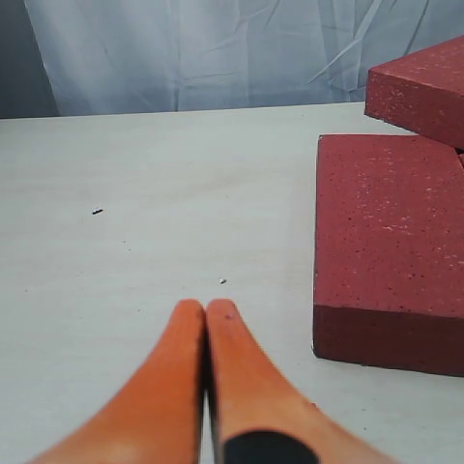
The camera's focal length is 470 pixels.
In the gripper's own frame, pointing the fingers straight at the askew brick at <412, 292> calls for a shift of 12.8 cm right and 7.8 cm down.
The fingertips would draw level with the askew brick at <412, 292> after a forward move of 15.6 cm.
